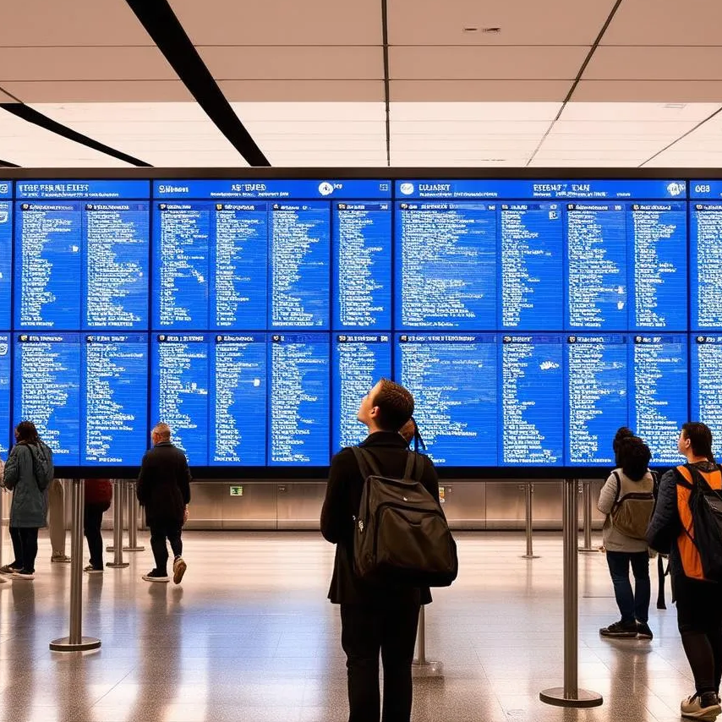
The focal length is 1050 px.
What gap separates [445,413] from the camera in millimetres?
5911

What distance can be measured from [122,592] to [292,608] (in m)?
1.96

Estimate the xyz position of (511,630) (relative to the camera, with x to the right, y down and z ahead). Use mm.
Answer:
(1199, 2151, 8294)

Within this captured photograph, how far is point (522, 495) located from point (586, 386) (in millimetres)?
11132

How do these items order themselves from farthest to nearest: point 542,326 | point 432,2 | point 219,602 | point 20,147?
1. point 20,147
2. point 219,602
3. point 432,2
4. point 542,326

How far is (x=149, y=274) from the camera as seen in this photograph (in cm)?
612

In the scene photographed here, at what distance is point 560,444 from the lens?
5900 mm

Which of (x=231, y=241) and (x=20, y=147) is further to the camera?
(x=20, y=147)

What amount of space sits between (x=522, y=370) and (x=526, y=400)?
17 cm

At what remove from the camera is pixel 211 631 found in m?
8.23

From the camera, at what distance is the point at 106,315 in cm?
614

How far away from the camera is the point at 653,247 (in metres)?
5.95

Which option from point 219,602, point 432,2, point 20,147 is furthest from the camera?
point 20,147

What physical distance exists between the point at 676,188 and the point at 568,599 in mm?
2464

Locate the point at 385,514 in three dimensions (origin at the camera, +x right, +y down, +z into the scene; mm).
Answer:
(104, 642, 4363)

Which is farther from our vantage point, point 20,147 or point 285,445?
point 20,147

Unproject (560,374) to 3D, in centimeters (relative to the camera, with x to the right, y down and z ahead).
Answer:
(114, 8, 593)

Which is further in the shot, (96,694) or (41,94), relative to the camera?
(41,94)

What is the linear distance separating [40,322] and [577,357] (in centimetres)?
313

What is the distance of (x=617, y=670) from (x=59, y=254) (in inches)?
175

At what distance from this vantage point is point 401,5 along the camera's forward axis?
280 inches

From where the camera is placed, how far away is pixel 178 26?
25.9 feet

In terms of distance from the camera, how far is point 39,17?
24.2 feet
